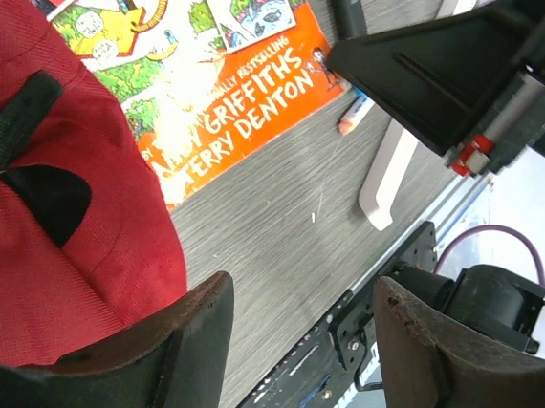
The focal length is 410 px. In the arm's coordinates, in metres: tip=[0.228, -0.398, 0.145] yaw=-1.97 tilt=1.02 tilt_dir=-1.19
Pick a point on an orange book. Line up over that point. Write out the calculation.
Orange book: pixel (211, 69)
Where the gripper would land: (167, 240)
Offset right in the image: about 0.030 m
Offset up in the image: about 0.083 m
Image right, in the arm's axes = (cos(yaw), sin(yaw)) = (cos(-1.97), sin(-1.97)) = (-0.389, -0.921)
Image up, in the arm's axes = (-sin(yaw), cos(yaw)) = (0.921, -0.389)
Move = offset right * image right + offset up * image up = 0.030 * (-0.389, -0.921) + 0.083 * (0.921, -0.389) = (0.065, -0.060) m
Goal = tip + move = (0.228, -0.398) + (0.065, -0.060) = (0.293, -0.458) m
Length of the move = sqrt(0.065^2 + (-0.060)^2) = 0.088 m
Lined up before moving (within 0.02 m)? 0.088 >= 0.02, so no
